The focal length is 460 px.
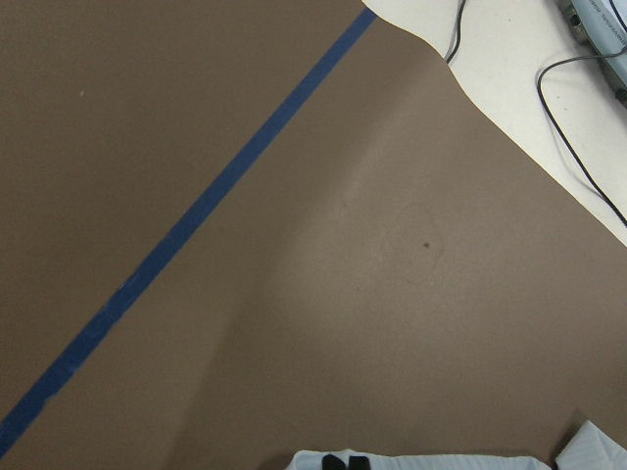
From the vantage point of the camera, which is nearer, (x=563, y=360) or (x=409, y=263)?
(x=409, y=263)

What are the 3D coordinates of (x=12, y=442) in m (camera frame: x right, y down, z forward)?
(-0.127, 0.086, 0.190)

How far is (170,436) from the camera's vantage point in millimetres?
212

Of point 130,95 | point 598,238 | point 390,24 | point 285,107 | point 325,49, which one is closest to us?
point 130,95

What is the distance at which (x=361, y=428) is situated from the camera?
9.67 inches

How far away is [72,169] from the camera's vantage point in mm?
223

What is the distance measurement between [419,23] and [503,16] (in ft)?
0.402

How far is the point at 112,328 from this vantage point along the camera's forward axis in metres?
0.214

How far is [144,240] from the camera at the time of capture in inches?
8.97

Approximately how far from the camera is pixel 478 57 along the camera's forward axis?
496 mm

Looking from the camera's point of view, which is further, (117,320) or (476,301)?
(476,301)

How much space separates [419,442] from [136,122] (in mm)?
233

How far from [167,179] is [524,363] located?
0.247 metres

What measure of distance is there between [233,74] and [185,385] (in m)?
0.174

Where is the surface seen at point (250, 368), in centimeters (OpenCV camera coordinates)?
(-3.2, 6.7, 23.2)

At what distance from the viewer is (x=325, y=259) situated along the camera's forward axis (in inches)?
10.28

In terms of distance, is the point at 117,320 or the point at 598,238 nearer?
the point at 117,320

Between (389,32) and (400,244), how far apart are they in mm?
149

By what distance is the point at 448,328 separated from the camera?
28.0cm

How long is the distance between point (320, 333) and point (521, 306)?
0.477 ft

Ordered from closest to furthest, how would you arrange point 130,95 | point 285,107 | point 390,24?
1. point 130,95
2. point 285,107
3. point 390,24

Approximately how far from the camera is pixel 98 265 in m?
0.218

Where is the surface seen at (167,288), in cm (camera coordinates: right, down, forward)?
(-7.3, 2.5, 22.6)
